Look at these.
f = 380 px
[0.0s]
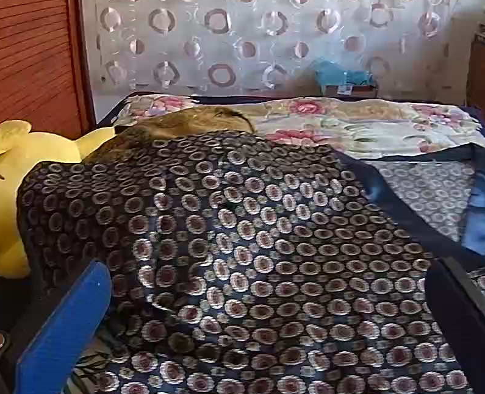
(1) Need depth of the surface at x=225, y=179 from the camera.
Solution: About 0.33 m
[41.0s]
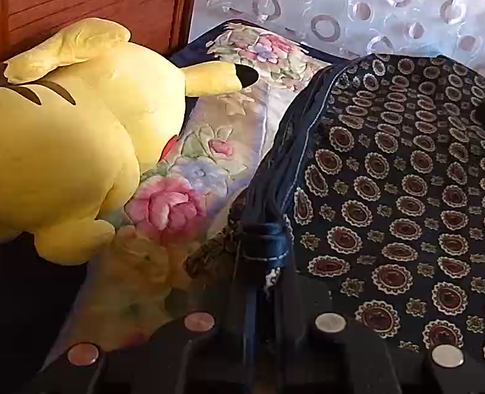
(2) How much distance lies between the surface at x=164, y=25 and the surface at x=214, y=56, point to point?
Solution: About 0.17 m
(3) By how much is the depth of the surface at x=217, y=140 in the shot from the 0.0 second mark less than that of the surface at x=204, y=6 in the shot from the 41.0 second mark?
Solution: 1.54 m
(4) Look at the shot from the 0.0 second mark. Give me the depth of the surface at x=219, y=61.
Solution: About 2.11 m
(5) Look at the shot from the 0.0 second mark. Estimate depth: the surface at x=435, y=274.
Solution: About 0.10 m
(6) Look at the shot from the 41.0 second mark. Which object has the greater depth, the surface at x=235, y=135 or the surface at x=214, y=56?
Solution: The surface at x=214, y=56
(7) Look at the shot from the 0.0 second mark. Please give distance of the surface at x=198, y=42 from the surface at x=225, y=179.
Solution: About 1.95 m
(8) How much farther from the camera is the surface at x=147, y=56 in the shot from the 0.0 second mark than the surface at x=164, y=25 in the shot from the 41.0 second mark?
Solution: 1.13 m
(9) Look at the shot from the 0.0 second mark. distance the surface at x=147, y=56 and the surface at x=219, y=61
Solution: About 0.44 m
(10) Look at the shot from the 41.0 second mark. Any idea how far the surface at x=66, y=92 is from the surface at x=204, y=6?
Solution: About 1.76 m
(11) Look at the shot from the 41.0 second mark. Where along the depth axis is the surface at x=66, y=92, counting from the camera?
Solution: About 0.42 m
